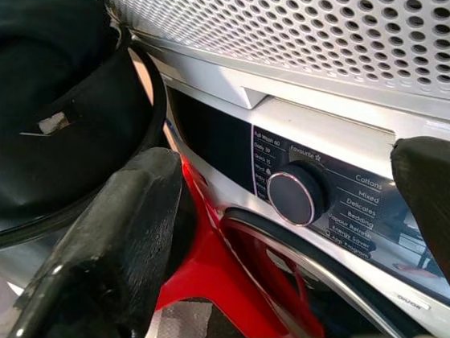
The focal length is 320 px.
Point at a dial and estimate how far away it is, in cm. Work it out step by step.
Location: (295, 196)
Edges: (281, 168), (317, 218)
Apparent span = sqrt((317 - 281)^2 + (218 - 168)^2) = 62 px
Real span: about 4.7 cm
Distance = focal length * real span / apparent span = 320 * 4.7 / 62 = 24.3 cm
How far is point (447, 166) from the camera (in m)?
0.074
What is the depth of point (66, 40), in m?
0.228
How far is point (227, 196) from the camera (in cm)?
39.0
